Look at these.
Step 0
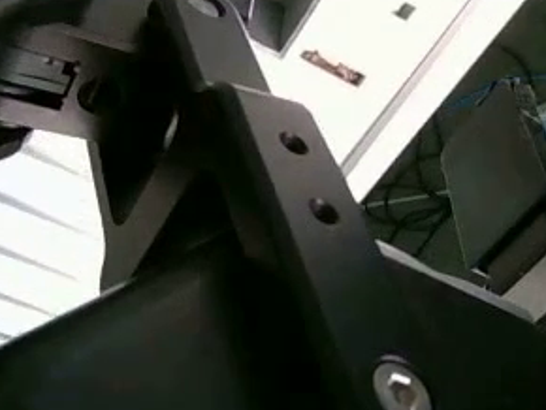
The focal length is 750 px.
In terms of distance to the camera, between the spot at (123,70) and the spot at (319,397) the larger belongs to the spot at (123,70).
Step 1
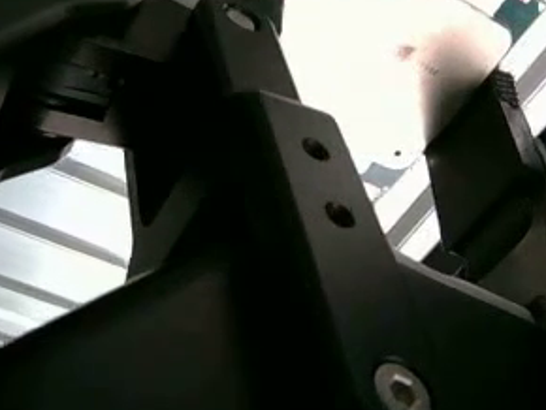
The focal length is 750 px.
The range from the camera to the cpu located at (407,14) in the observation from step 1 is 5 in.
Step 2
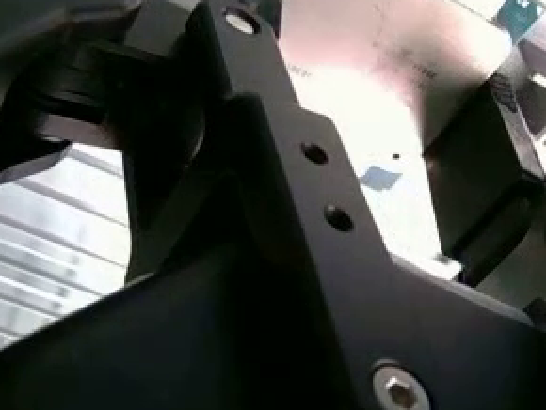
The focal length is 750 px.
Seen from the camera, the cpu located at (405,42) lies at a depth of 6 in.
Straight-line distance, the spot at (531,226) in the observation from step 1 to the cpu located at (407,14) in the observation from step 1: 2 in.
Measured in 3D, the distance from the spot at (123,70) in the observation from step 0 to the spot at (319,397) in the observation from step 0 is 2 in.
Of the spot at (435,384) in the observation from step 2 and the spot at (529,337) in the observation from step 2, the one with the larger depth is the spot at (529,337) in the observation from step 2.
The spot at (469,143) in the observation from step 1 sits 6 in from the camera.
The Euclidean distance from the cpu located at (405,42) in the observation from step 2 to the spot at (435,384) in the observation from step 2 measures 3 in.
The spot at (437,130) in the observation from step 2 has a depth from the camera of 6 in.
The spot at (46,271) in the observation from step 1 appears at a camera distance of 13 in.
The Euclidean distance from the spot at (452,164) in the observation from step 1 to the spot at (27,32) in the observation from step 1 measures 4 in.
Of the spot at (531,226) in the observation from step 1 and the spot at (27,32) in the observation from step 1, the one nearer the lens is the spot at (27,32) in the observation from step 1.
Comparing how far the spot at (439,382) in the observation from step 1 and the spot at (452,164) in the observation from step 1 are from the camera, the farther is the spot at (452,164) in the observation from step 1.
